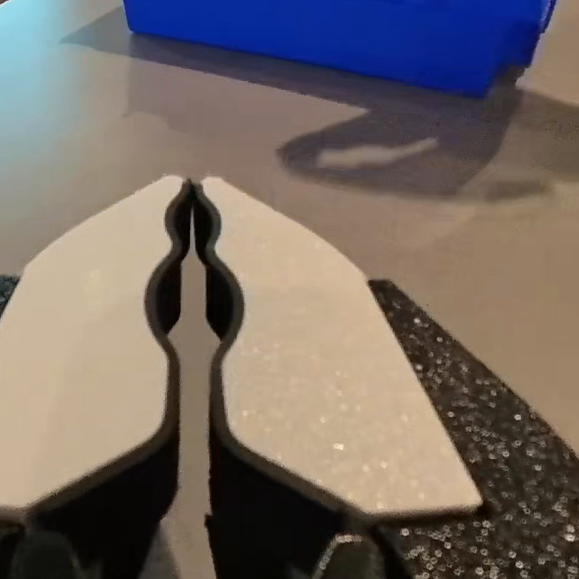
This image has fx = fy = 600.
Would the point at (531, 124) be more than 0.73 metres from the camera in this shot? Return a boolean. false
